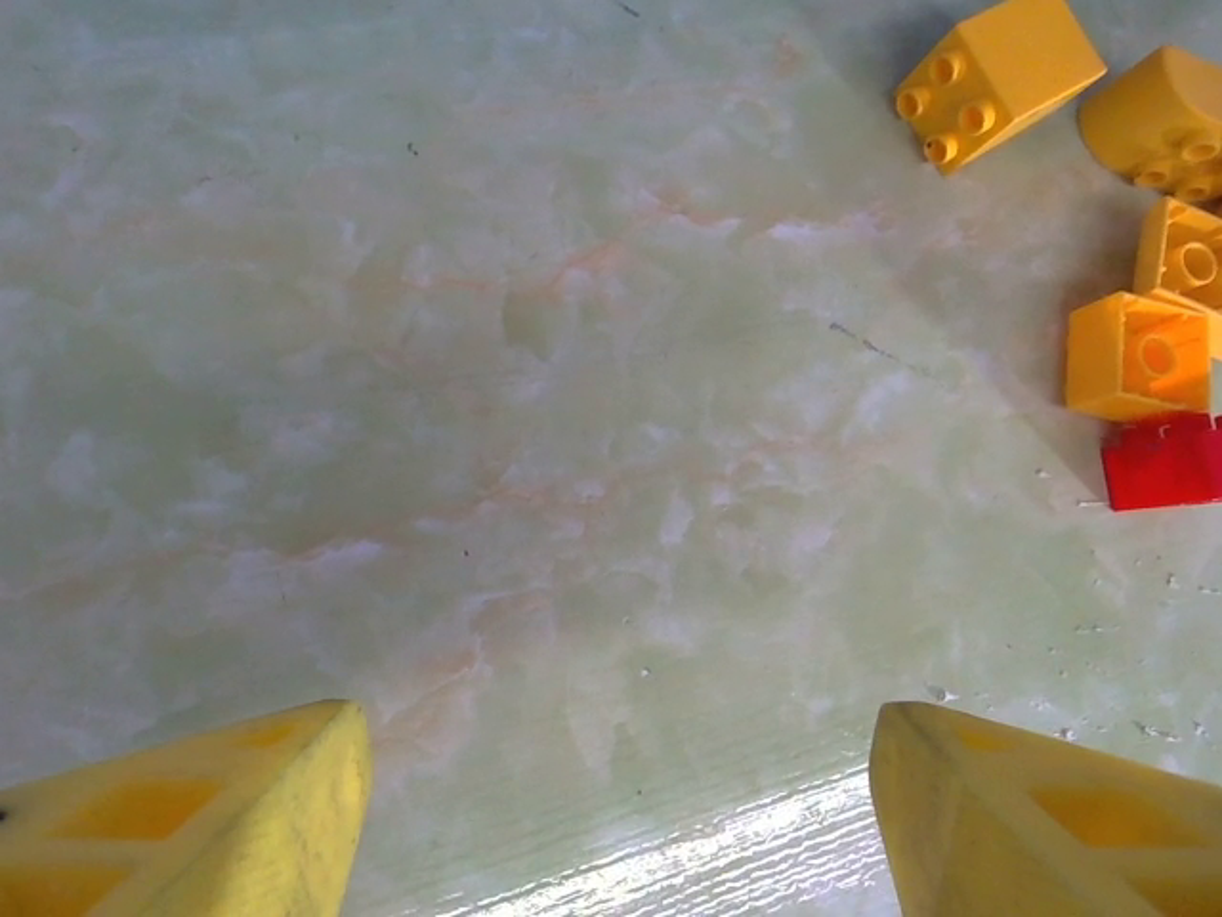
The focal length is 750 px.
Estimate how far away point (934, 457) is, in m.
0.218
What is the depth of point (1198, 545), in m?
0.232
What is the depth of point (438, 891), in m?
0.173
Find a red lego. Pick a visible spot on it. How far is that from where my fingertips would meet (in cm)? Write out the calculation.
Where the fingertips would meet: at (619, 692), depth ≈ 9.5 cm
Red lego: at (1159, 459), depth ≈ 21.2 cm
Forward = object depth - fingertip depth = 21.2 - 9.5 = 11.7 cm
Right of the fingertips ≈ 15.6 cm
Down from the fingertips ≈ -2.9 cm
Distance = √(forward² + right² + down²) = √(11.7² + 15.6² + (-2.9)²) = 19.7 cm
